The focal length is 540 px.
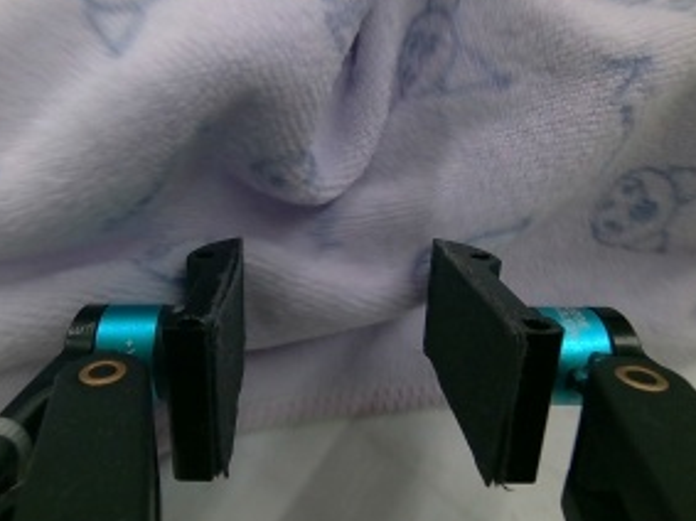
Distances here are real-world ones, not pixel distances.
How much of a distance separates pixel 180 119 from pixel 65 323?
0.042m

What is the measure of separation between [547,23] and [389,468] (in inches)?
4.01

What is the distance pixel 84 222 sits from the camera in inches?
3.60

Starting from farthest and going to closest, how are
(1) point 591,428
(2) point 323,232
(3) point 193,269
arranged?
1. (2) point 323,232
2. (3) point 193,269
3. (1) point 591,428

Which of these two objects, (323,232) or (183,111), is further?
(323,232)

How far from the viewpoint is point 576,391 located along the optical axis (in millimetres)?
81

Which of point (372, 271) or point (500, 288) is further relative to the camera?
point (372, 271)

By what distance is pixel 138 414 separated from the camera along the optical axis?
62 mm

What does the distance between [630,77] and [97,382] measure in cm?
11.6

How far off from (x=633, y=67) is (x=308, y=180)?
7.1 cm

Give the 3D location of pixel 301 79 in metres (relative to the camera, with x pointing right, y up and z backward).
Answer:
(-0.008, 0.032, -0.094)

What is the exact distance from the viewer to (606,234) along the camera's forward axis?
0.141 meters

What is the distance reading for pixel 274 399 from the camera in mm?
105

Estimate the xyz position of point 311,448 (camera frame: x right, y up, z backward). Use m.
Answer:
(-0.008, -0.042, -0.119)

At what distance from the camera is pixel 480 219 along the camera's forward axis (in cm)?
12.3

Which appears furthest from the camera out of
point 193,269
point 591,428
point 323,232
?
point 323,232

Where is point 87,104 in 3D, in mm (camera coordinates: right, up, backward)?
(-46, 27, -89)

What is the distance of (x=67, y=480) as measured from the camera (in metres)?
0.052

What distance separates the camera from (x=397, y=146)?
0.404 feet

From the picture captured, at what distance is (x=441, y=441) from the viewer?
0.126 m

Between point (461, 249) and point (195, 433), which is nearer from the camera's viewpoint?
point (195, 433)

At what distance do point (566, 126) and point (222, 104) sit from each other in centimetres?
7.3

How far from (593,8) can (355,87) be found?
0.190 feet
